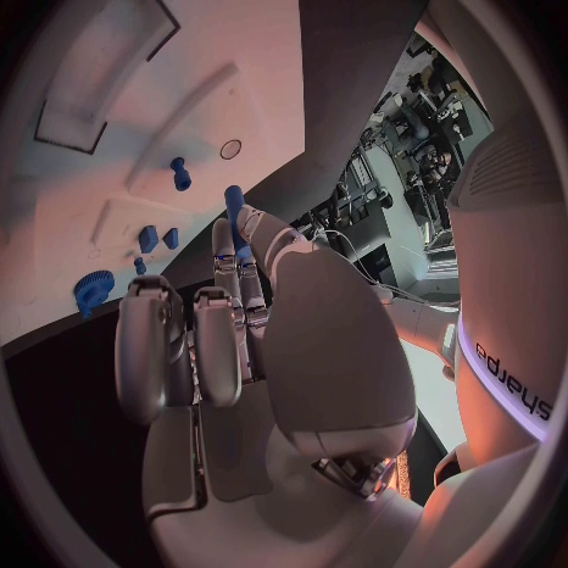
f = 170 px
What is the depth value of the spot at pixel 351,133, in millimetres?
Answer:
about 227 mm
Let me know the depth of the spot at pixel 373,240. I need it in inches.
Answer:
about 53.5 in
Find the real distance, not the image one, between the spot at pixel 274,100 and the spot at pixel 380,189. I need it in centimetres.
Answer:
about 157.2 cm
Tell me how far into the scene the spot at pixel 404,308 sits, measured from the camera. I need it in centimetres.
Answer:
about 36.9 cm
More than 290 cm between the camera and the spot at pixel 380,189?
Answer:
no
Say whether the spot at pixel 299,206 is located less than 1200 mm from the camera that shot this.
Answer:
yes
